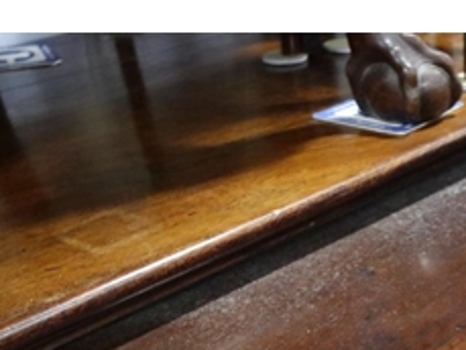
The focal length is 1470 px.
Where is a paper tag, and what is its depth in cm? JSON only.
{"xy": [369, 123], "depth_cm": 98.1}
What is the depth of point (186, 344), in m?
0.788
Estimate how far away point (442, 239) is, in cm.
88.8
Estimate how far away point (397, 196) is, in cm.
95.0
